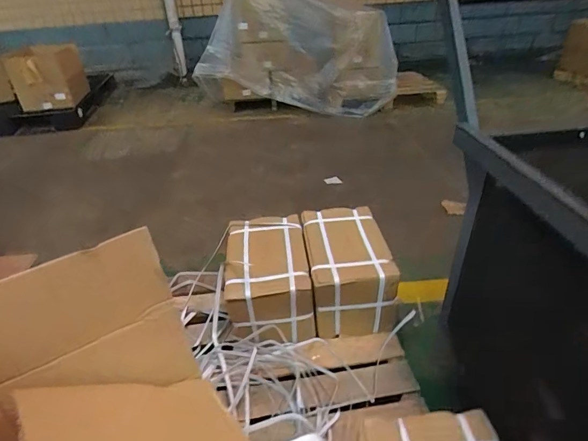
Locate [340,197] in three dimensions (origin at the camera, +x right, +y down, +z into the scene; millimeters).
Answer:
(254, -123, 2034)

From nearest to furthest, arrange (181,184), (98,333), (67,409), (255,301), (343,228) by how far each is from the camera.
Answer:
(67,409) < (98,333) < (255,301) < (343,228) < (181,184)

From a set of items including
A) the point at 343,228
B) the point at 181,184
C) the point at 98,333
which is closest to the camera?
the point at 98,333

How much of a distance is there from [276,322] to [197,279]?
0.369 m

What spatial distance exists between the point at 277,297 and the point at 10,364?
60.2 cm

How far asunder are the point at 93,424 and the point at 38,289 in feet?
0.420

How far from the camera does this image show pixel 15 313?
1.084 ft

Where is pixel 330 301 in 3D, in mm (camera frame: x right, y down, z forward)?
(89, 198, 917)

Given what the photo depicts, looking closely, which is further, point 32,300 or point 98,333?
point 98,333

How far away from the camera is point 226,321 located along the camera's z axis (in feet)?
3.447

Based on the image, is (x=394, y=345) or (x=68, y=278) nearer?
(x=68, y=278)

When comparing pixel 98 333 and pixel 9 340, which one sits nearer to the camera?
pixel 9 340

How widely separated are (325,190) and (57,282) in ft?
5.727

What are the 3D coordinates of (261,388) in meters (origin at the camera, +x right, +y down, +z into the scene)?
(-0.076, 0.395, 0.887)

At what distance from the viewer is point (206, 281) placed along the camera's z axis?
118.3 centimetres

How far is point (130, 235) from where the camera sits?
14.85 inches

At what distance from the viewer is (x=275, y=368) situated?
0.905 m

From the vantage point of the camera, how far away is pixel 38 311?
338 mm

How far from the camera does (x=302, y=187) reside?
6.811 feet

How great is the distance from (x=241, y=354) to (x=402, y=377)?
0.385 m

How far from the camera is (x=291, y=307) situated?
0.914 m

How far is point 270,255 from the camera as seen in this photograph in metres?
1.069

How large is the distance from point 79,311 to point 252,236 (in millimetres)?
728
